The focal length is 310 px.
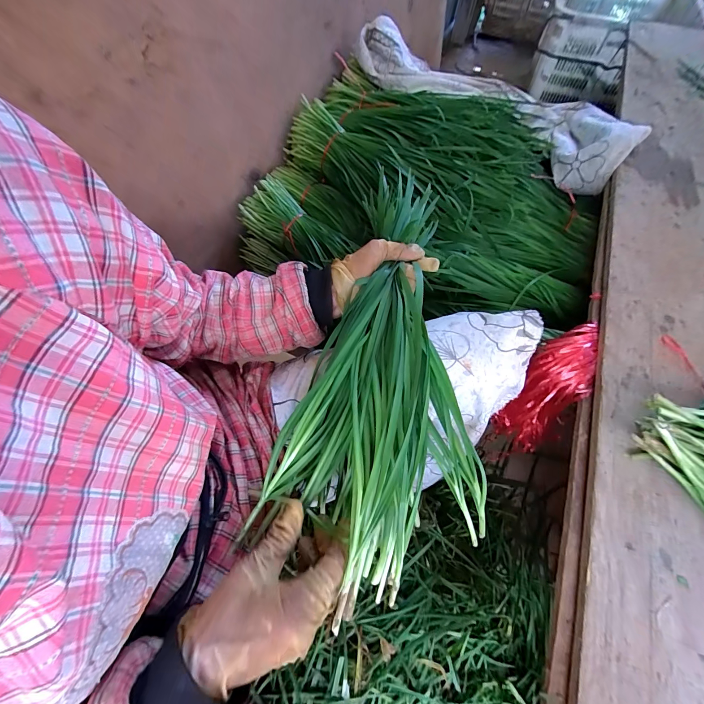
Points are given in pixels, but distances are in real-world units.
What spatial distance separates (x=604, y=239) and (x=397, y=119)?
0.451m

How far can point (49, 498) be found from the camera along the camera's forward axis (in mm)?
162

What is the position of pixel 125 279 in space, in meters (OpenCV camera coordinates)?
(-0.151, -0.048, 0.210)

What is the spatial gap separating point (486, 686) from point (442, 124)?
3.130 ft

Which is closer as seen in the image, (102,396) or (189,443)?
(102,396)

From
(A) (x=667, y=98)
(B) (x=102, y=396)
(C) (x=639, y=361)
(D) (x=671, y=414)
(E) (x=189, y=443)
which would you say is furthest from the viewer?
(A) (x=667, y=98)

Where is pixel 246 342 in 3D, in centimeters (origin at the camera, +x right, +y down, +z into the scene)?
(-11.9, -1.0, 35.3)

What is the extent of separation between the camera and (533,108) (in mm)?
680

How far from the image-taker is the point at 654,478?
33.2 centimetres

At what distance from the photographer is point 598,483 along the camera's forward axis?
327 mm

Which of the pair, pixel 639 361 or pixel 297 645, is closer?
pixel 297 645

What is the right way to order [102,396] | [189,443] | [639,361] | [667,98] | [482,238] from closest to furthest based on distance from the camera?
[102,396]
[189,443]
[639,361]
[482,238]
[667,98]

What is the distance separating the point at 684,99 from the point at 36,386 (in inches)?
47.40

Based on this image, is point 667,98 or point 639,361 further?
point 667,98

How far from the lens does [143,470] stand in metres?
0.212

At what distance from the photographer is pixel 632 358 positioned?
39.8cm

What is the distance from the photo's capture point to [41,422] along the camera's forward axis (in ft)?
0.537

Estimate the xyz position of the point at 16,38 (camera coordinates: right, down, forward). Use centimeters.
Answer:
(-34.3, -32.1, 32.0)

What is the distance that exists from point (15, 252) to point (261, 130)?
642mm

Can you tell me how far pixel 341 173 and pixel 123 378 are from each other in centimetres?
59.3

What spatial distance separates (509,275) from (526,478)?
0.453 m

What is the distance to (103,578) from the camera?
173 mm

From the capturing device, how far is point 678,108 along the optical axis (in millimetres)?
679
